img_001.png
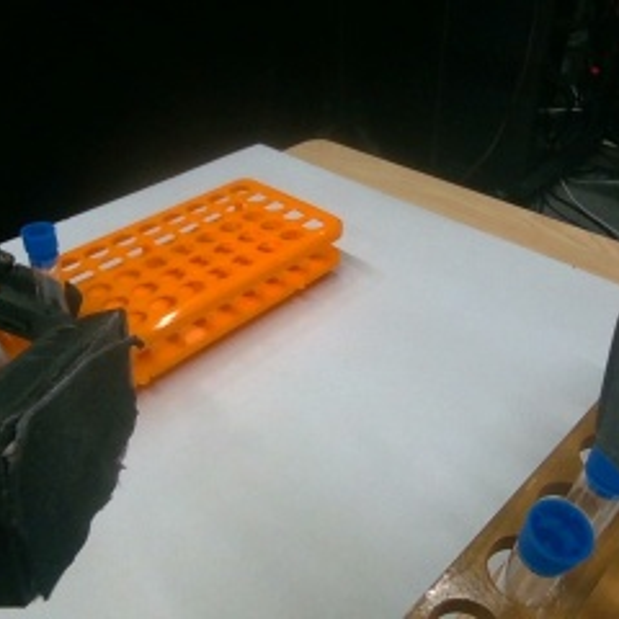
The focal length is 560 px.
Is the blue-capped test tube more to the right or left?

left

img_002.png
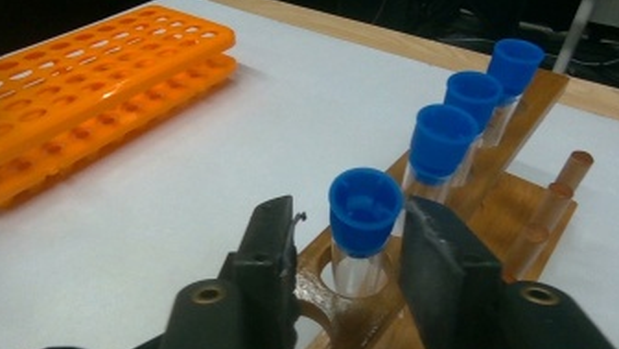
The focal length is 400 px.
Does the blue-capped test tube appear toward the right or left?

right

